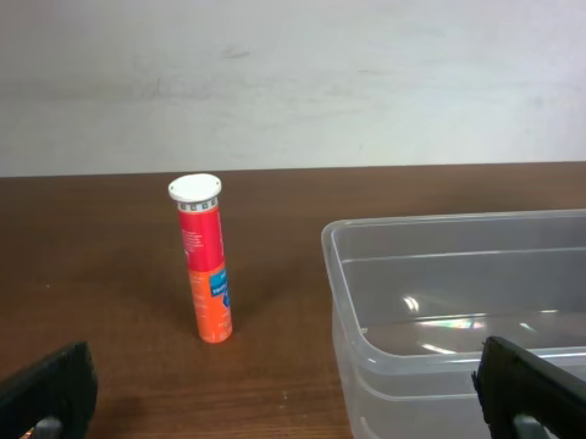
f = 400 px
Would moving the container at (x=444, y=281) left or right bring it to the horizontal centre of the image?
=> left
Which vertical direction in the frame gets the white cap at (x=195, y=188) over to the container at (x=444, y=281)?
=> down
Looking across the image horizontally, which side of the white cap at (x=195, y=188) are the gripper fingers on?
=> right
